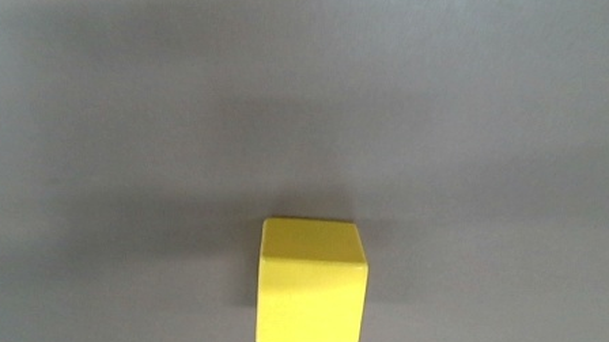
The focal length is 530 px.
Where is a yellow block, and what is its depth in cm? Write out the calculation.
Pixel: (311, 259)
Edge pixels: (259, 281), (365, 289)
Span in the image = √((365 - 259)² + (289 - 281)²) = 106 px
Physical span ≈ 4.8 cm
Distance from the camera = focal length · physical span / span in the image = 530 · 4.8 / 106 = 24.0 cm
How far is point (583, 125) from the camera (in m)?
0.256
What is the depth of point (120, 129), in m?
0.270
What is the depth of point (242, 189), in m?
0.278
